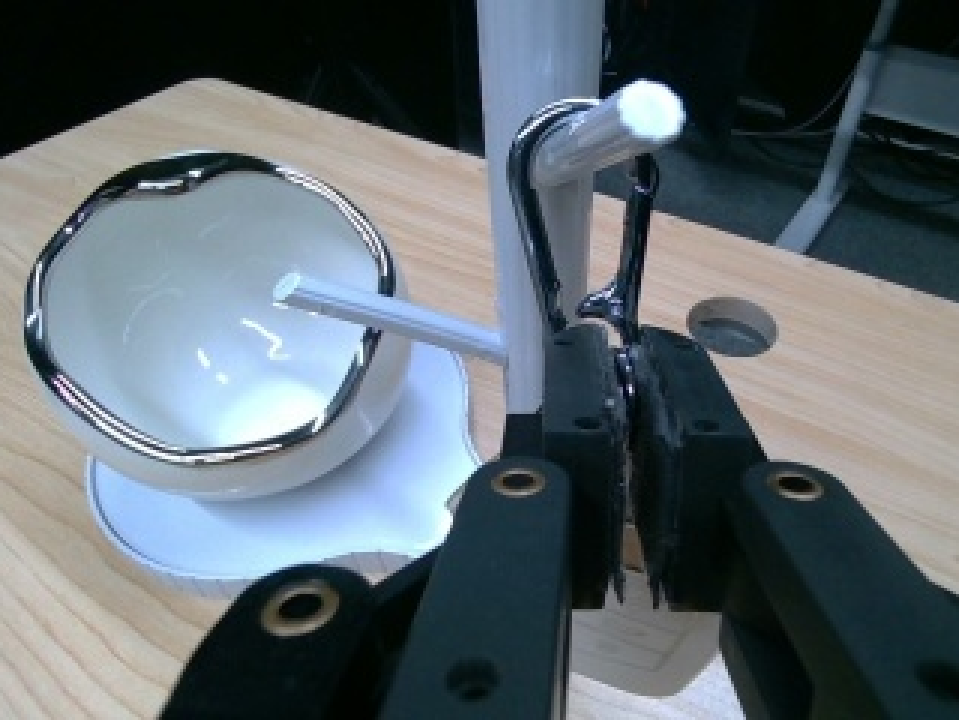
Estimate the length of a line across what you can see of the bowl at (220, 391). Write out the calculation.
True size ≈ 12.5 cm
Opposite edges: (217, 154), (217, 499)
Size in the image = 499 - 154 = 345 px
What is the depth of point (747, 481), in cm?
7.3
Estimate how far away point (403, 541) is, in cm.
25.6
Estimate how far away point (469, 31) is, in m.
1.550
